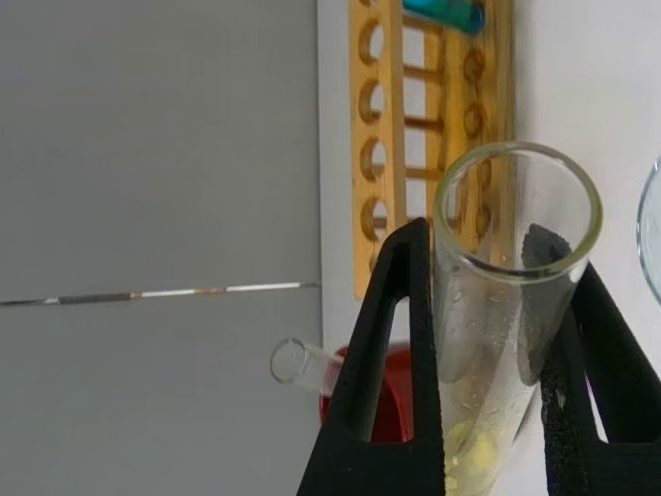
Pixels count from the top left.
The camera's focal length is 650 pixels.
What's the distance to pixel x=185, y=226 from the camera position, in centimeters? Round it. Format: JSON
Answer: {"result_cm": 49}
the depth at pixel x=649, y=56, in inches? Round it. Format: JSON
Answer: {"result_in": 11}
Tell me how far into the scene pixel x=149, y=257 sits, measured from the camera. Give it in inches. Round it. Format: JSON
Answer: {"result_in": 19}
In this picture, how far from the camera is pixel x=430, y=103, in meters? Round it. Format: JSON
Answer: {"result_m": 0.39}
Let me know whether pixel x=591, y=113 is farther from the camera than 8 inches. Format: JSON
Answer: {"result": true}
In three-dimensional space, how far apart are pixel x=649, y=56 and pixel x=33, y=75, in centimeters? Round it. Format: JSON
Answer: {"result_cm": 36}
